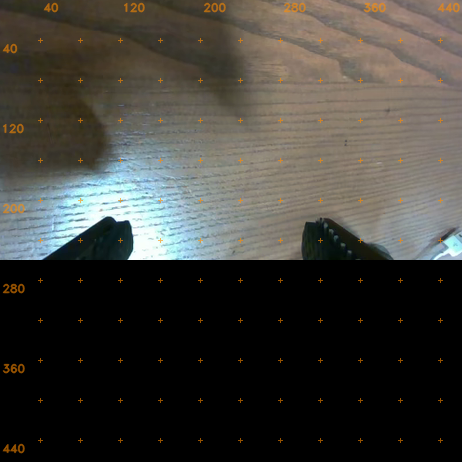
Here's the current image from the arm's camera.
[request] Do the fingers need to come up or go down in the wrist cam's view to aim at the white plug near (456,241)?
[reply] Down
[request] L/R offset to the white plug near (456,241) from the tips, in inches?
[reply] Right 8.9 in
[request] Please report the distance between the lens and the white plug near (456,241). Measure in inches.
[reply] 10.6 in
